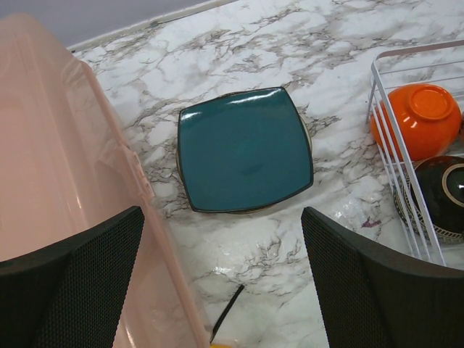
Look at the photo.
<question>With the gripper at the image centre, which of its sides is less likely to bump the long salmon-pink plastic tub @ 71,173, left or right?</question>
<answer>right</answer>
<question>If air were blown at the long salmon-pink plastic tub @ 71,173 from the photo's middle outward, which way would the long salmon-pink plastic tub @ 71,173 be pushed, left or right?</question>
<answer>left</answer>
